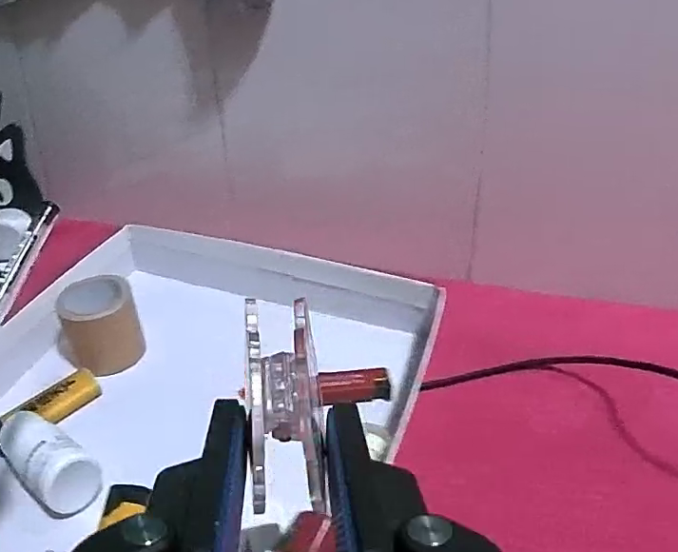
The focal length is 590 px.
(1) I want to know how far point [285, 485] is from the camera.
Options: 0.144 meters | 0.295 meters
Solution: 0.295 meters
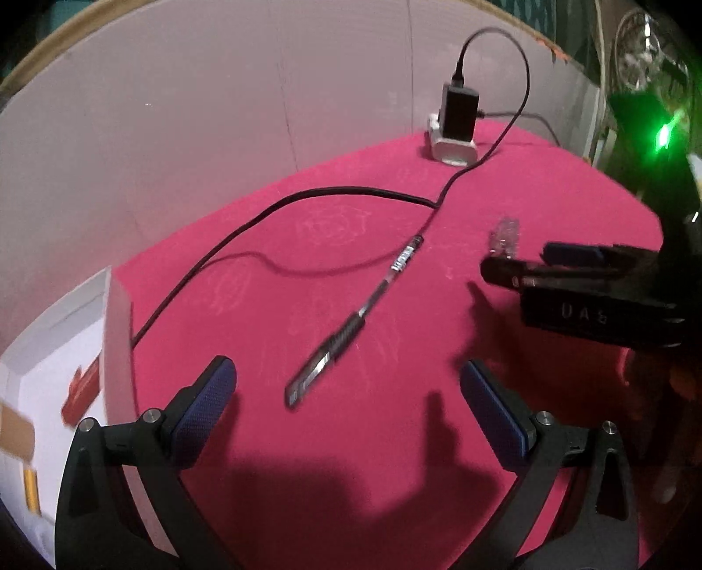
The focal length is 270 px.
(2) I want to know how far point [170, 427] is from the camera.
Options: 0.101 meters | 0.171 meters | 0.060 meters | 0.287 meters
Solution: 0.060 meters
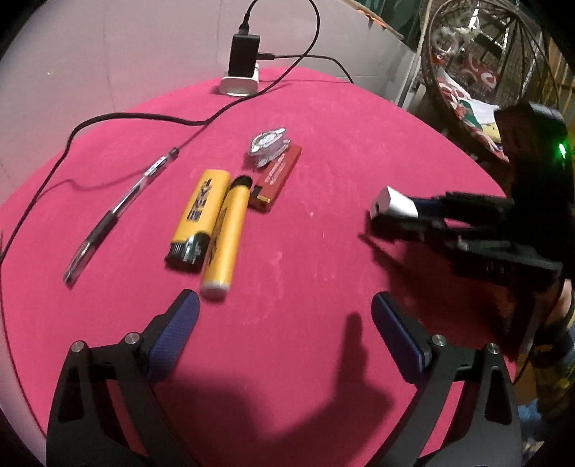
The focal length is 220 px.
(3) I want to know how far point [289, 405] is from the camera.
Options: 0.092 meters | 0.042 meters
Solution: 0.092 meters
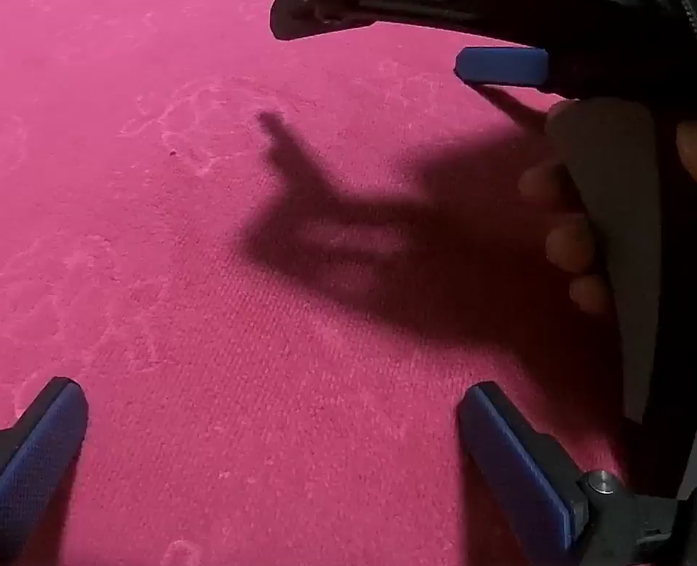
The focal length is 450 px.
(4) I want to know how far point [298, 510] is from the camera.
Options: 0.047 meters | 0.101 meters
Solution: 0.101 meters
